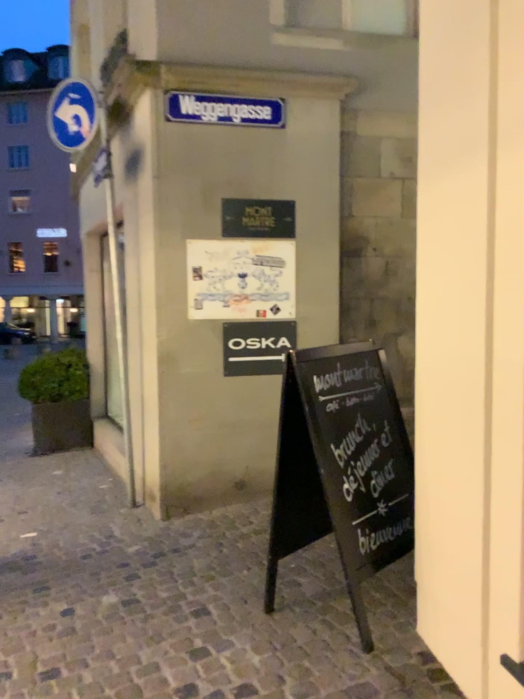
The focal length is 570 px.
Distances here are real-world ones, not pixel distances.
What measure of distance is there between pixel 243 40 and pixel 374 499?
3.36 m

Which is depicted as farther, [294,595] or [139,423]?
[139,423]

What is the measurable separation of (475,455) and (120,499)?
136 inches

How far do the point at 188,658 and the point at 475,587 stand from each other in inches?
46.5

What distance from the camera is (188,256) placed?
408 centimetres

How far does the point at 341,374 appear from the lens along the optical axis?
262 cm

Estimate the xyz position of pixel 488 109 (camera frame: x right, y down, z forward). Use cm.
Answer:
(71, -72, 178)

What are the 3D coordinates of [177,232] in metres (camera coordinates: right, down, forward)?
(-0.59, -0.78, 4.06)

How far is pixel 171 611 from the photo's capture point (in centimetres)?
271

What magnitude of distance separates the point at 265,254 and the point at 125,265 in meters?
1.08

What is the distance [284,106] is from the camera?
13.6ft

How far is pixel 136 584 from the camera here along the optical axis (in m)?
3.03

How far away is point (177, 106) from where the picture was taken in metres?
4.01

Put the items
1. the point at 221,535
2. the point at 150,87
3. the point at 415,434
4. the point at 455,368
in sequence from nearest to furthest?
the point at 455,368 → the point at 415,434 → the point at 221,535 → the point at 150,87

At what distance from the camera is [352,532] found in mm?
2398

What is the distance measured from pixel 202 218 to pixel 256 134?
0.73 meters

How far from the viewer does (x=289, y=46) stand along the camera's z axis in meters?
4.23

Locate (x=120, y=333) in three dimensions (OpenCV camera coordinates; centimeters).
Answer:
(-119, -7, 487)

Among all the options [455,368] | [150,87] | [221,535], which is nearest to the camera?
[455,368]

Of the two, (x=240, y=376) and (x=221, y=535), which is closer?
(x=221, y=535)

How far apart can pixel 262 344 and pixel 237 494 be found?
1.14 metres

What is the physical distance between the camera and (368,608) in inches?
101
